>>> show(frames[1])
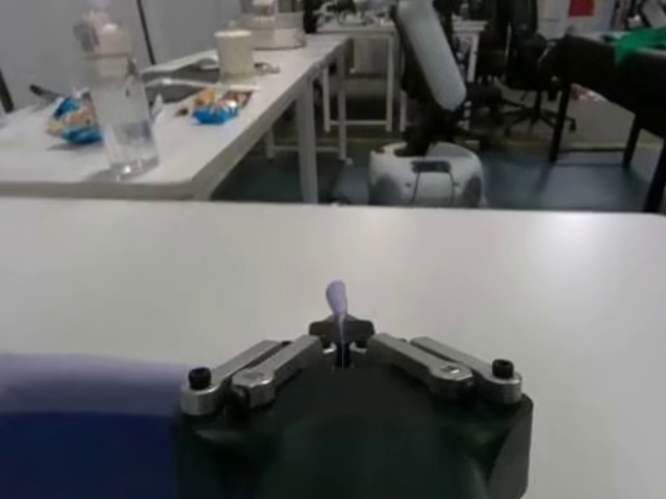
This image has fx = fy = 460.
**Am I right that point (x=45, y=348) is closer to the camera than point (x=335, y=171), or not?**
Yes

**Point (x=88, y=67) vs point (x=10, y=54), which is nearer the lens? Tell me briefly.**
point (x=88, y=67)

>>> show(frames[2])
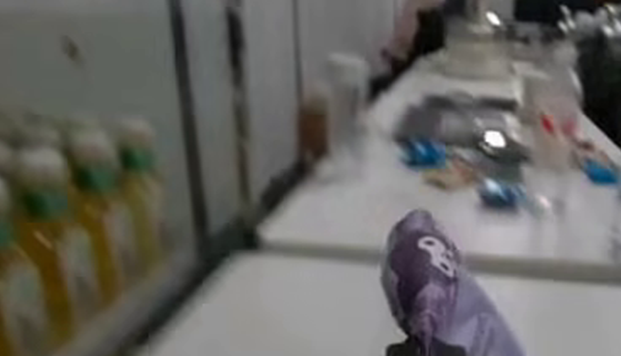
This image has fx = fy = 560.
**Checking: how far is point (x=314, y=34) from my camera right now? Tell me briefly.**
Its depth is about 3326mm.

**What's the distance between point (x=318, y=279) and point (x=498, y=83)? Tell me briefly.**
My estimate is 1647mm.

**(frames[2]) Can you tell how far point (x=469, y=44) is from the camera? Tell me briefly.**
About 2058mm from the camera.

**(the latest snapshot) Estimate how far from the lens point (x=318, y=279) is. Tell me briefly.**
It's 598mm away.

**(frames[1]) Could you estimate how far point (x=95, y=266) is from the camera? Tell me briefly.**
456mm, roughly.

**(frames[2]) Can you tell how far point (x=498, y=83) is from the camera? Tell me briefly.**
It's 2020mm away.

